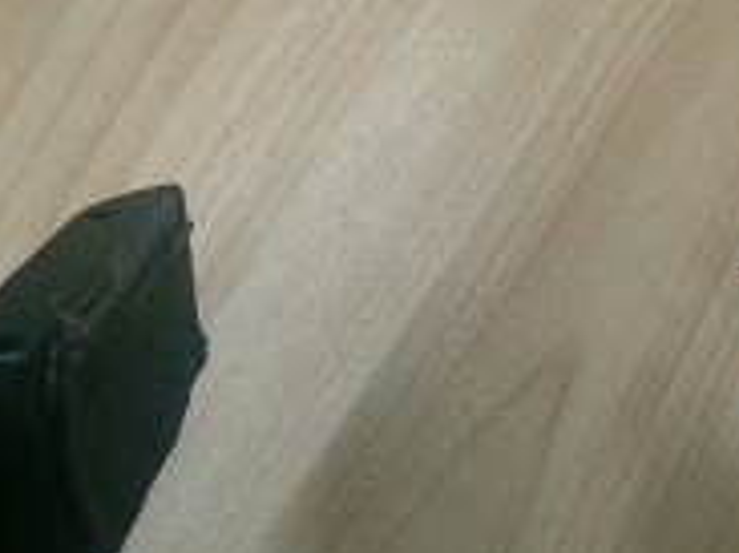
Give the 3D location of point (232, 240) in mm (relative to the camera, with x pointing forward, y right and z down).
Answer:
(141, -21, -6)

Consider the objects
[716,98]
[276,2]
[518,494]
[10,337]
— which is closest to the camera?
[10,337]

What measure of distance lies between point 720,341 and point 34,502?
91mm

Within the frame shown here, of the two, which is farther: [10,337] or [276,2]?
[276,2]

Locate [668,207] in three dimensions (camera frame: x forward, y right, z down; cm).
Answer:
(13.1, 4.6, -1.1)

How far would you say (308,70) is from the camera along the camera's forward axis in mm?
154

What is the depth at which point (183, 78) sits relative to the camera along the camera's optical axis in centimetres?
15.7

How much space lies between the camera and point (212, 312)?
0.448 ft

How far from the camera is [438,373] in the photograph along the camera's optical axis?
0.414 ft

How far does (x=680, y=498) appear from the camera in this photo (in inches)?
4.45

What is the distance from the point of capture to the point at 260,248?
0.140 meters

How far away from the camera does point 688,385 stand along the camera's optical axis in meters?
0.119

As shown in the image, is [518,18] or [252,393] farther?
[518,18]

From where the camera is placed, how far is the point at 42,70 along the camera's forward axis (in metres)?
0.164

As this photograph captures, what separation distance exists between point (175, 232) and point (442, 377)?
0.162 ft

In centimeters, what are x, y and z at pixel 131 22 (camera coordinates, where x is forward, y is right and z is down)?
(16.6, -4.4, -4.8)

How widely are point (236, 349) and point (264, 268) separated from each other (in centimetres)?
1.4

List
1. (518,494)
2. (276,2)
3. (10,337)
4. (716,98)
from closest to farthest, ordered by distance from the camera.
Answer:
(10,337)
(518,494)
(716,98)
(276,2)

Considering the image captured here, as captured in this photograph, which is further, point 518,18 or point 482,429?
point 518,18

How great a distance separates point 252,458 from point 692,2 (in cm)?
10.5

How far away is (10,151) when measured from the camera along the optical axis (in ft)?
0.513

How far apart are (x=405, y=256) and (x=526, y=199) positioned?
2.1 centimetres
